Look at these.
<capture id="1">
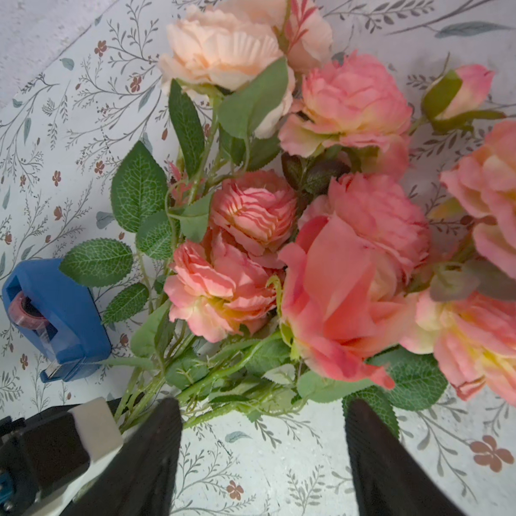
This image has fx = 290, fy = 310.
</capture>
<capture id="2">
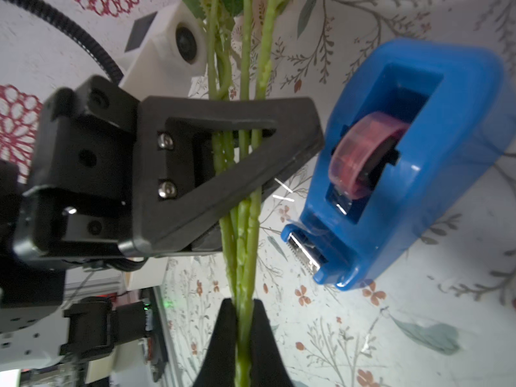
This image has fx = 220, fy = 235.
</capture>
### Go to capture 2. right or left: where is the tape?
right

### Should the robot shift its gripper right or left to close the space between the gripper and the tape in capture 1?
left

